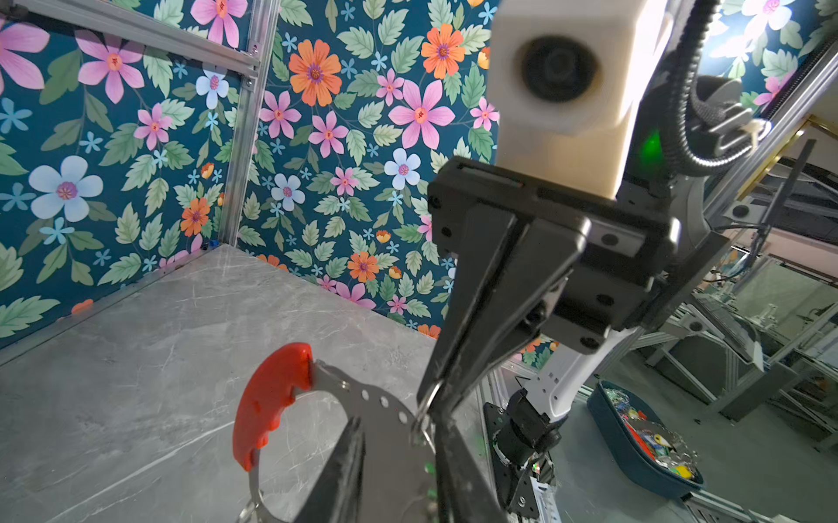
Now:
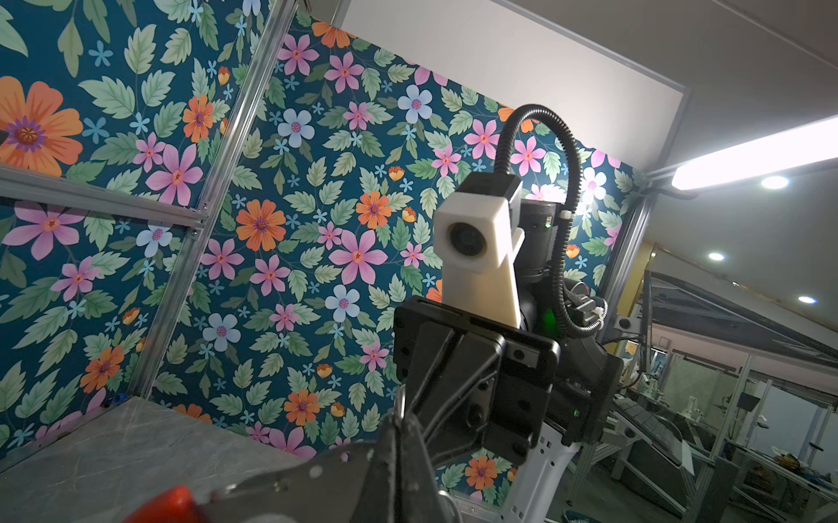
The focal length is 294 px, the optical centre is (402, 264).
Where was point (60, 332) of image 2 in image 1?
[153, 180]
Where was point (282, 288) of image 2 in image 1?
[340, 150]
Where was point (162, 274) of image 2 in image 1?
[226, 129]
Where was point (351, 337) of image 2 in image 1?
[410, 206]
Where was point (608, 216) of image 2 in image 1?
[778, 58]
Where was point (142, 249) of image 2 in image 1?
[203, 98]
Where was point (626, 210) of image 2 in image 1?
[813, 49]
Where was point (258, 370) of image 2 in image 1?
[323, 231]
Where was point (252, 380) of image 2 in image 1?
[319, 239]
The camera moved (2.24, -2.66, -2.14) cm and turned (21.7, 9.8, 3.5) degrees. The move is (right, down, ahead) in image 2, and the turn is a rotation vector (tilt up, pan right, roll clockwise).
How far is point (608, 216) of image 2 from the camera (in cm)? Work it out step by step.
In image 1: (778, 58)
Lens distortion: small, but non-square pixels can throw off triangulation
Depth by eye ≈ 78.2 cm
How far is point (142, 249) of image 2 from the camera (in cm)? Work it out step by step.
In image 1: (203, 98)
Lens distortion: small, but non-square pixels can throw off triangulation
Depth by eye ≈ 57.0 cm
